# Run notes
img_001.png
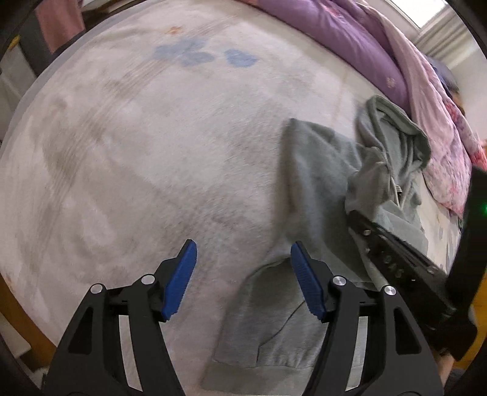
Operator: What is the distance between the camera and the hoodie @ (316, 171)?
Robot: About 0.235 m.
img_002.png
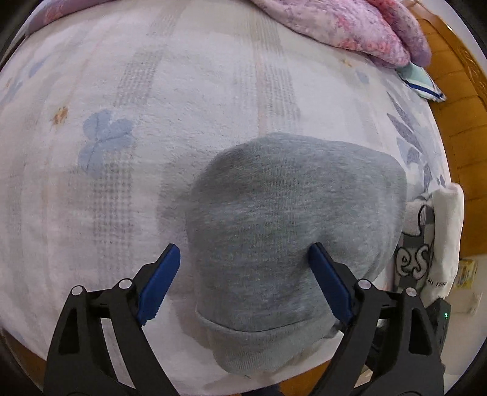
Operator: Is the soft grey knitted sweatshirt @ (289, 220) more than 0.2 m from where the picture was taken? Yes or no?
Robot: No.
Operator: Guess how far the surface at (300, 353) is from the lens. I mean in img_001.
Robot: About 0.170 m.
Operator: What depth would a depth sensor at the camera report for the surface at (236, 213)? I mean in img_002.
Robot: About 0.118 m.
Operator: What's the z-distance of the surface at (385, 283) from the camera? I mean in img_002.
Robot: About 0.275 m.
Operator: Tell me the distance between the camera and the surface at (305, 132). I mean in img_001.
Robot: About 0.250 m.
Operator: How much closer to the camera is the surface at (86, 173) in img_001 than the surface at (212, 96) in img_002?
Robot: 0.065 m.
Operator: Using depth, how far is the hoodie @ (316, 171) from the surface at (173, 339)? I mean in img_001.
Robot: About 0.277 m.
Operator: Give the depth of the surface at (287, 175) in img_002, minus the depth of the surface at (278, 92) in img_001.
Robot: -0.152 m.
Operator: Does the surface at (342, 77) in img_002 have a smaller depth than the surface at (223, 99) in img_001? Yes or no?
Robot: No.
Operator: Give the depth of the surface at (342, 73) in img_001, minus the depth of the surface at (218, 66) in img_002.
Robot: 0.116 m.
